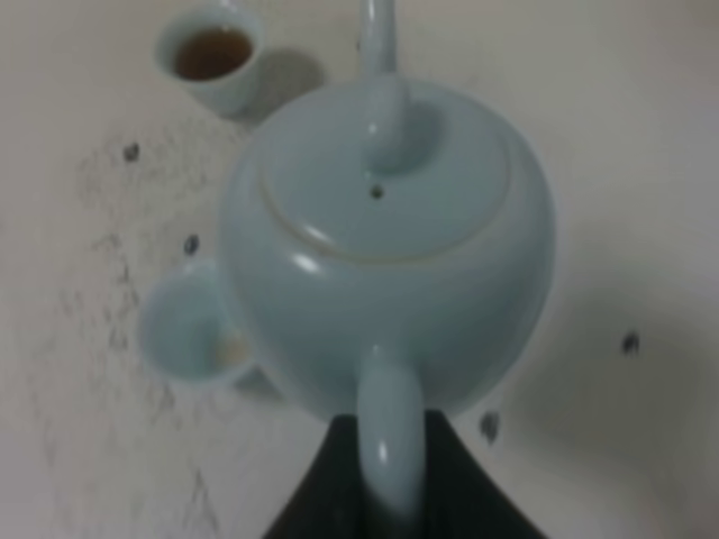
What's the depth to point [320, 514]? Somewhere near 0.082 metres.
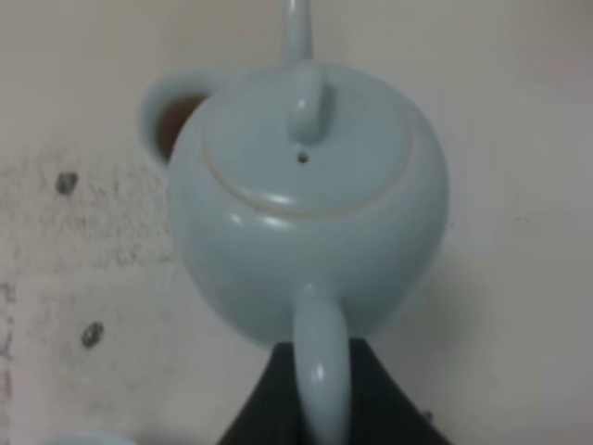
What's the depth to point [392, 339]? Somewhere near 0.276 metres.
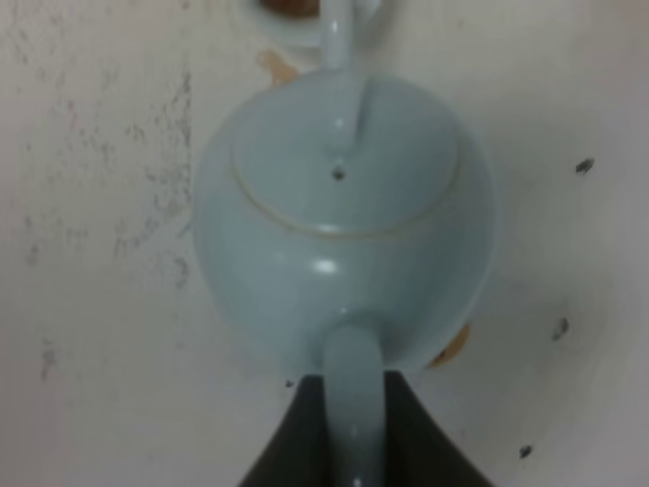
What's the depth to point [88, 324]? Somewhere near 0.247 metres.
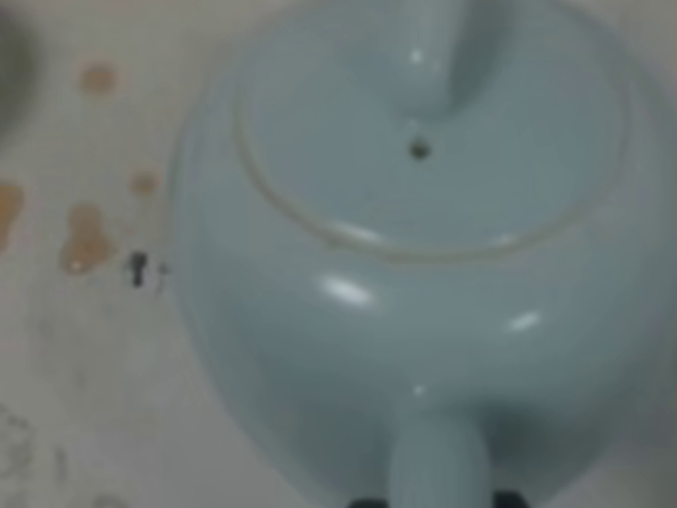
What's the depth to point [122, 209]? Somewhere near 0.273 metres.
